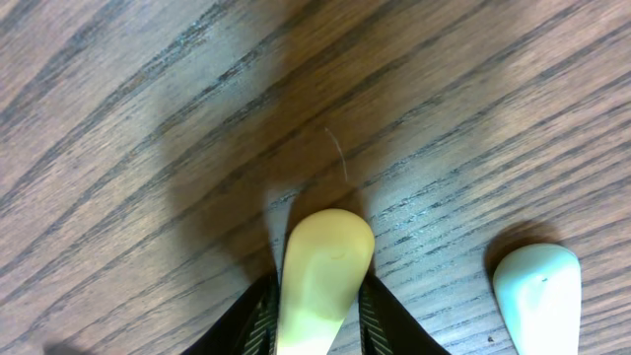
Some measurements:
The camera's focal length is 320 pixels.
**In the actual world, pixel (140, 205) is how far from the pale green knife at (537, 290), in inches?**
4.2 inches.

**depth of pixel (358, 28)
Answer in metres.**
0.063 metres.

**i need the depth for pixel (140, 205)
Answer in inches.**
3.2 inches.

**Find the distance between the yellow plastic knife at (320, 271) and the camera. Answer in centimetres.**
8.2 centimetres.

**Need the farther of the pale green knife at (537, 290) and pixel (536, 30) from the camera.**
The pale green knife at (537, 290).

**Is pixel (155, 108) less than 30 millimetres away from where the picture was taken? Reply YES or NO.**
NO.

